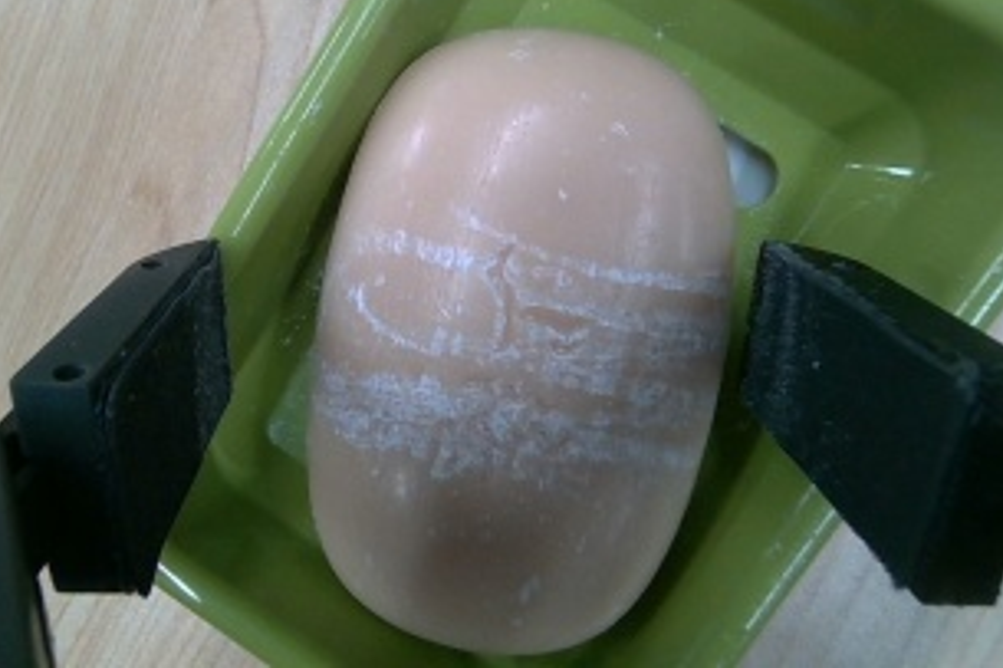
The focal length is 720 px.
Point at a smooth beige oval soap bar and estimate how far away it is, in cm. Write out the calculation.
Location: (524, 317)
Edges: (319, 314), (717, 367)
Apparent size = √((717 − 319)² + (367 − 314)²) = 402 px
Physical size ≈ 4.9 cm
Depth = focal length × physical size / apparent size = 720 × 4.9 / 402 = 8.8 cm
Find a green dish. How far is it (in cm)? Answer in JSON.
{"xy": [896, 74], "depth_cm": 10.3}
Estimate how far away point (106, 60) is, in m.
0.136
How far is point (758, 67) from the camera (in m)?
0.112
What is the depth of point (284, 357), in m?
0.121
